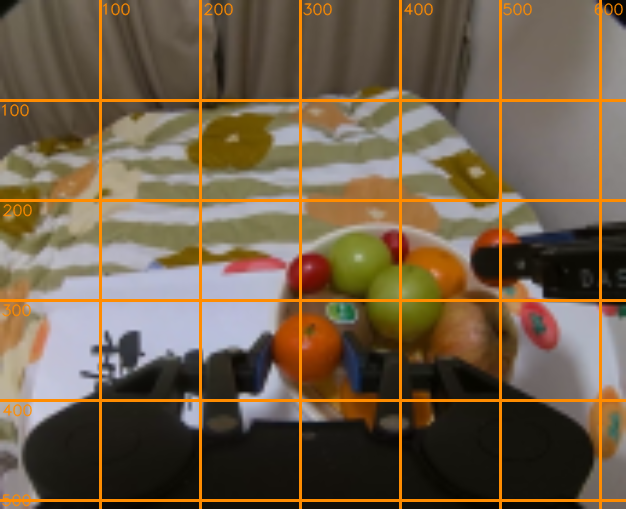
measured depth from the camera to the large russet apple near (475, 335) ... 158 millimetres
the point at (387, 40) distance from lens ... 883 millimetres
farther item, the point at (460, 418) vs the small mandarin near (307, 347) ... The small mandarin near (307, 347)
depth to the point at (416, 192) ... 620 millimetres
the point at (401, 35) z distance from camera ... 863 millimetres
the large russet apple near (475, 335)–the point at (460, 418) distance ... 121 millimetres
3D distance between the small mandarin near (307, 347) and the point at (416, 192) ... 589 millimetres
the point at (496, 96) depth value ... 807 millimetres
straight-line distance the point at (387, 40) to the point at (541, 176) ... 792 millimetres
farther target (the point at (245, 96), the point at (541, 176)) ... The point at (245, 96)
